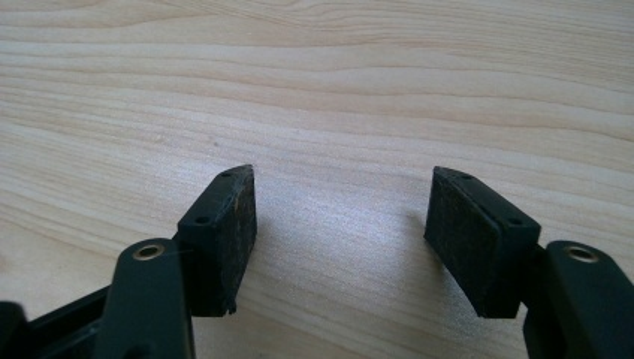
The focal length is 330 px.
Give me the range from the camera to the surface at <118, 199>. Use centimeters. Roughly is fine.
~11cm
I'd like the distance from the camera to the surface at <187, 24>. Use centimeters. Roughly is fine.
~16cm
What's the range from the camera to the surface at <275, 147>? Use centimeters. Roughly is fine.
~12cm
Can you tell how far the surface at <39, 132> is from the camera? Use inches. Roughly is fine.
~5in
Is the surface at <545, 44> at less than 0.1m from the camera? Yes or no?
no
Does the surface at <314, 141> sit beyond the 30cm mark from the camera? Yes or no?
no
